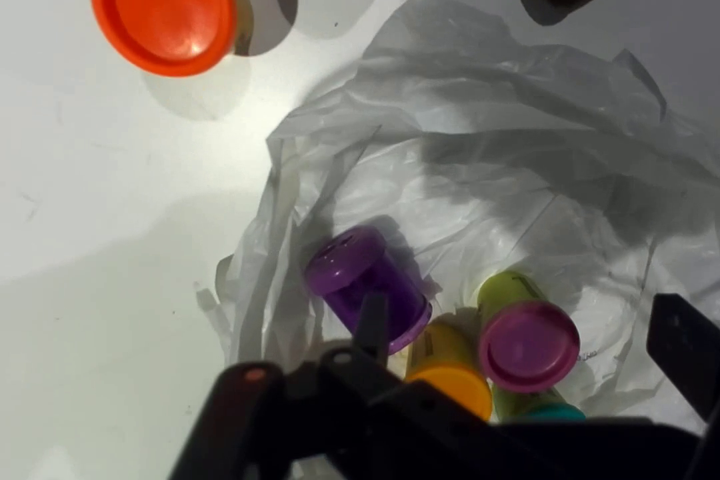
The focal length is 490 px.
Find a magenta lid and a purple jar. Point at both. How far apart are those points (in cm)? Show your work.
Magenta lid: pixel (530, 347), depth: about 24.4 cm
Purple jar: pixel (373, 280), depth: about 24.3 cm
Offset in the image plane: about 8.5 cm
Depth offset = 24.4 - 24.3 = 0.1 cm
Total distance = sqrt(offset in the image plane^2 + depth offset^2) = sqrt(8.5^2 + 0.1^2) = 8.5 cm
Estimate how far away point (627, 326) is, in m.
0.298
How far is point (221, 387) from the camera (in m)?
0.104
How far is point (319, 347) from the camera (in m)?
0.290
